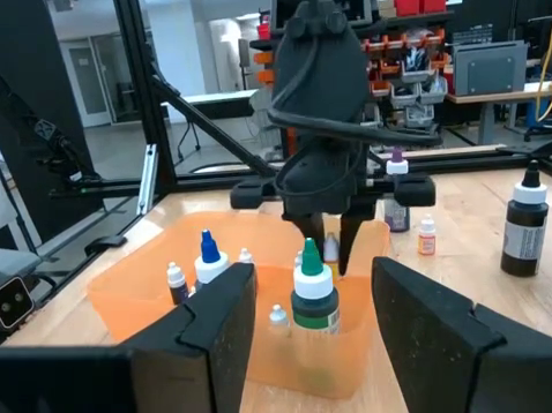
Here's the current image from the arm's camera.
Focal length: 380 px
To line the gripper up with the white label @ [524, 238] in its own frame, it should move 23.9 centimetres right and 10.6 centimetres down.
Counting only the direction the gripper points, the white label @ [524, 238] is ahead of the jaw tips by 24.5 centimetres.
